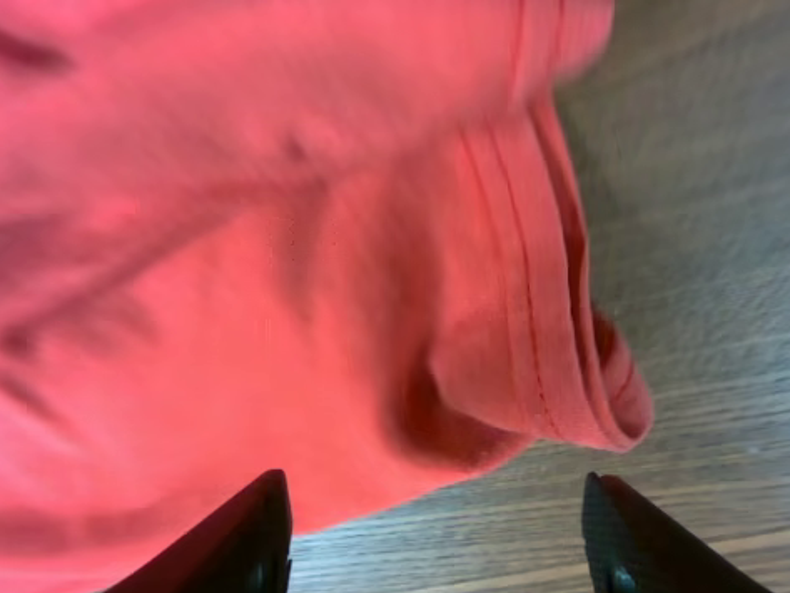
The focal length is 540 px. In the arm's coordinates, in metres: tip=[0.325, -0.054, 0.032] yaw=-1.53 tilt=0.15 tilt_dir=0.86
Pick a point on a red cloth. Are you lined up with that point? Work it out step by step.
Red cloth: at (256, 253)
Spot straight below the gripper: (467, 391)
Offset right in the picture ≈ -0.053 m
Offset up in the picture ≈ 0.032 m
Picture right, in the arm's axes = (cos(yaw), sin(yaw)) = (cos(-1.53), sin(-1.53)) = (0.041, -0.999)
Picture up, in the arm's axes = (-sin(yaw), cos(yaw)) = (0.999, 0.041)
Move = offset right * picture right + offset up * picture up = -0.053 * (0.041, -0.999) + 0.032 * (0.999, 0.041) = (0.030, 0.054) m
Goal = tip + move = (0.325, -0.054) + (0.030, 0.054) = (0.355, 0.000) m
Distance to move = sqrt(0.030^2 + 0.054^2) = 0.062 m
Lined up (within 0.02 m)? 0.062 >= 0.02, so no
